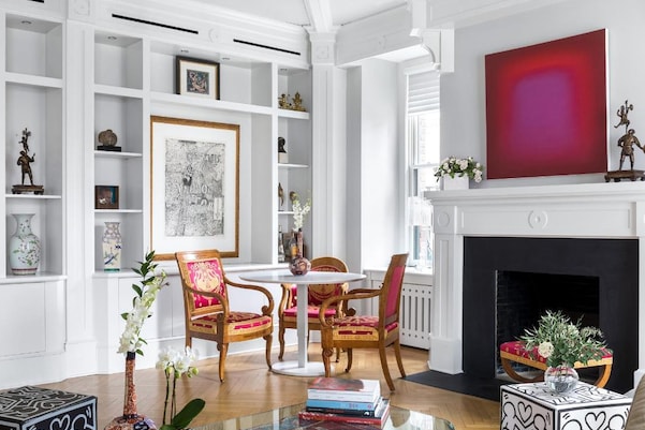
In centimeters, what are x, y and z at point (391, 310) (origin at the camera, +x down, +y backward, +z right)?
(70, -506, 50)

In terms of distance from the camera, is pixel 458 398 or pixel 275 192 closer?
pixel 458 398

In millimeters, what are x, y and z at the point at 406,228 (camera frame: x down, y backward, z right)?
(141, -7021, 848)

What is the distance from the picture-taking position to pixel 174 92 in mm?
6234

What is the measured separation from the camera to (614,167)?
4.49 m

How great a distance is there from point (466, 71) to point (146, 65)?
2598 mm

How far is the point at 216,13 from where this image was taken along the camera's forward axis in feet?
20.1

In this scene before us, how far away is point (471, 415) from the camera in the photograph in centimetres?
425

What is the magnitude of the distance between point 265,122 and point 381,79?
4.15ft

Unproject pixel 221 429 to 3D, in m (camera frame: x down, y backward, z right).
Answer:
(0.91, -2.94, -0.43)

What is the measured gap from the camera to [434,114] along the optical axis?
22.2 feet

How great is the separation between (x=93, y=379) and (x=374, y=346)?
2.13 meters

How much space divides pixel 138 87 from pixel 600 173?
3647 mm

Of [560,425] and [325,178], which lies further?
[325,178]

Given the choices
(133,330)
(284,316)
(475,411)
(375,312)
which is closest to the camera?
(133,330)

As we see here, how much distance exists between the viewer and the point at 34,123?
18.1 ft

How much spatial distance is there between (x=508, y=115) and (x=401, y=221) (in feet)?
7.29

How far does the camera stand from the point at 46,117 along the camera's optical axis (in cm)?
557

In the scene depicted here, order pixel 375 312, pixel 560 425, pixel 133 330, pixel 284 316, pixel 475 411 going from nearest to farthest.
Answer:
pixel 133 330, pixel 560 425, pixel 475 411, pixel 284 316, pixel 375 312

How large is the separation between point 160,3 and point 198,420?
3510 millimetres

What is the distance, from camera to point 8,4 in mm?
5024

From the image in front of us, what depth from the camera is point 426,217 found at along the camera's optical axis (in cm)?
664

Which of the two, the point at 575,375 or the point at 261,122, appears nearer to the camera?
the point at 575,375
